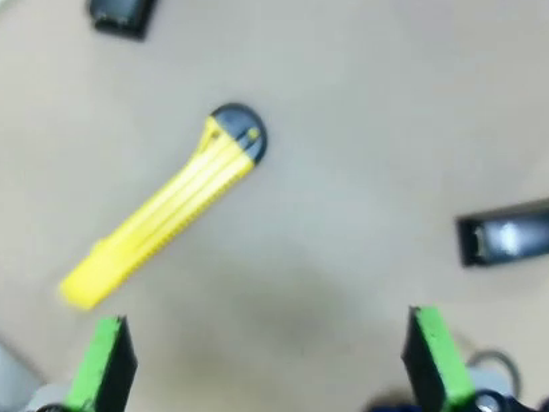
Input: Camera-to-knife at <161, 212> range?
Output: It's about 10.0 inches away.
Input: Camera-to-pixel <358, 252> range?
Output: It's about 11.0 inches away.
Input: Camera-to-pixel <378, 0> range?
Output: It's about 11.4 inches away.
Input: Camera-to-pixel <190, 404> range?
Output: It's about 10.4 inches away.
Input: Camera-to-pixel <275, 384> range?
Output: It's about 10.6 inches away.
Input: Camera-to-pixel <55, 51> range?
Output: It's about 10.2 inches away.
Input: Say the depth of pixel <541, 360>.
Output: 11.7 inches, roughly.
